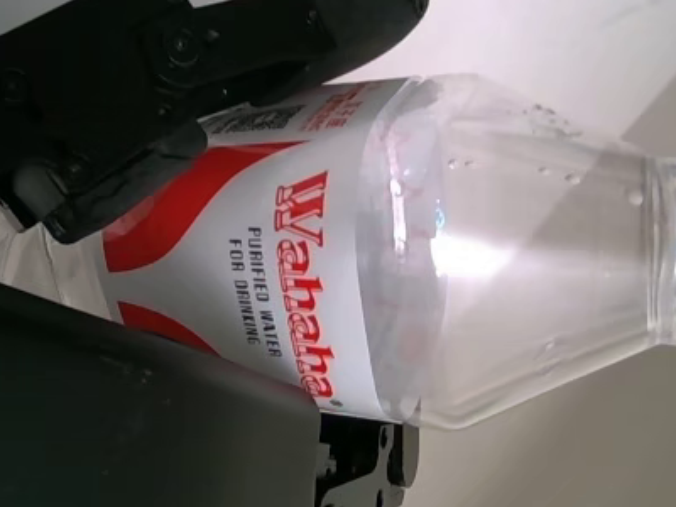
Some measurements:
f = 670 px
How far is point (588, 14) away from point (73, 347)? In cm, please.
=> 41.9 cm.
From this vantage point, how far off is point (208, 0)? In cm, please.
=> 18.7 cm.
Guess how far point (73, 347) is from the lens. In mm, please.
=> 62 mm.
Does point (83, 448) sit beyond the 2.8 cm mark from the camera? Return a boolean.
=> True
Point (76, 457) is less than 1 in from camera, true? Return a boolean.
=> False
